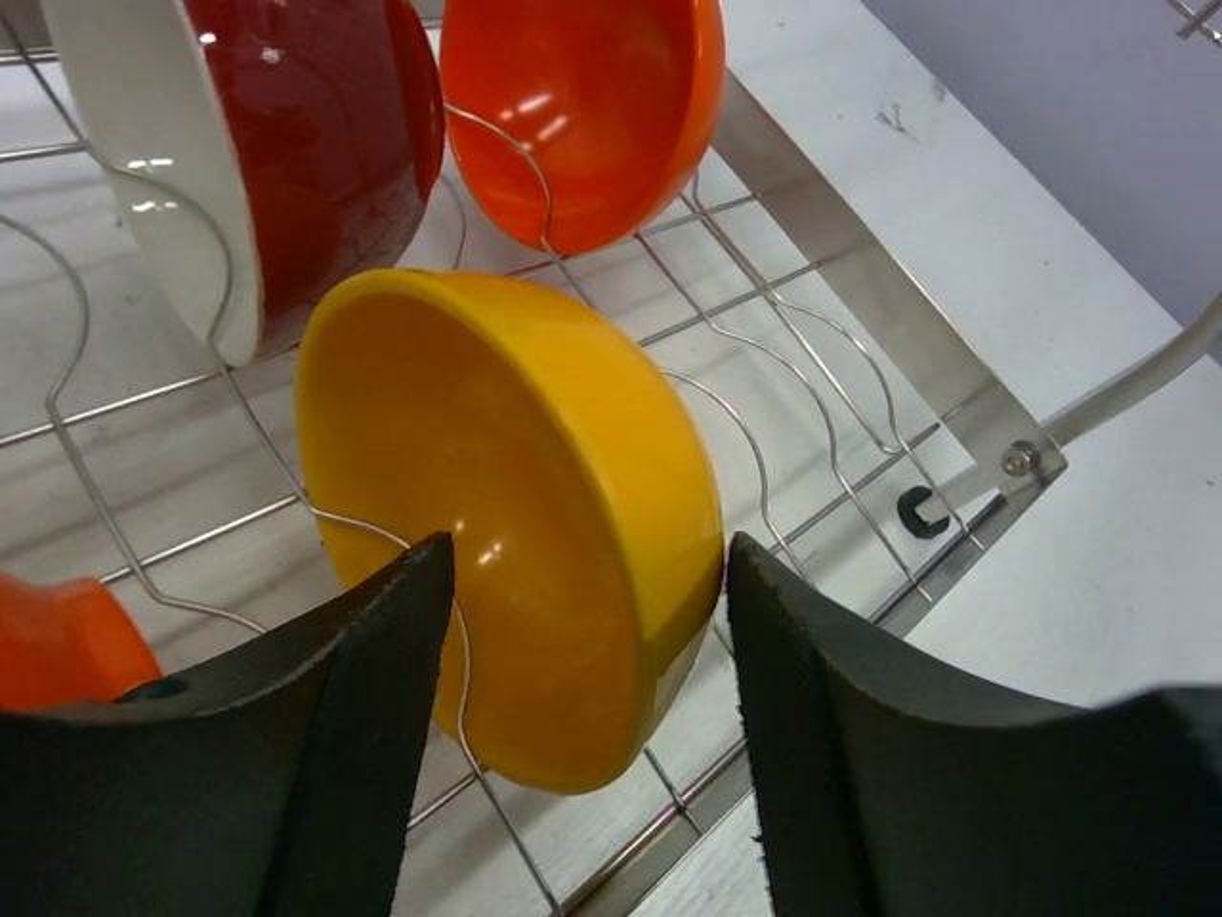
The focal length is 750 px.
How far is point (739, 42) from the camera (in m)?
0.466
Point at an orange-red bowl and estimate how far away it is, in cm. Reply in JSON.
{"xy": [583, 106], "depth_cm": 26.6}
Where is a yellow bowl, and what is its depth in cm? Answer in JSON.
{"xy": [516, 507], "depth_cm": 18.9}
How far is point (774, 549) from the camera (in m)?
0.298
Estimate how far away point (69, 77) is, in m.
0.186
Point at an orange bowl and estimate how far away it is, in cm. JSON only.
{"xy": [58, 640], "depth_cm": 10.4}
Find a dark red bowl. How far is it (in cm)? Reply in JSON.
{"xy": [287, 144], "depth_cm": 13.7}
